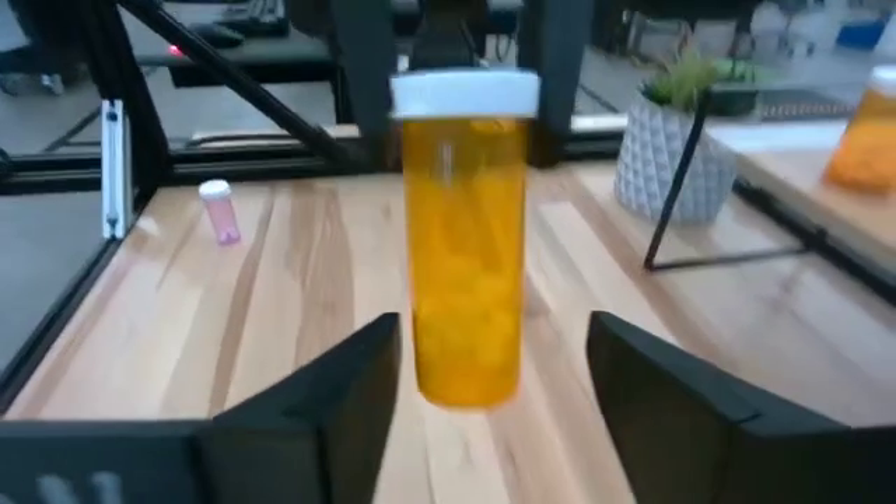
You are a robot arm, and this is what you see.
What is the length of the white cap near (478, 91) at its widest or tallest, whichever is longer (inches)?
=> 1.0 in.
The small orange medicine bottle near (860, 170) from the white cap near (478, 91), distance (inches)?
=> 12.7 in.
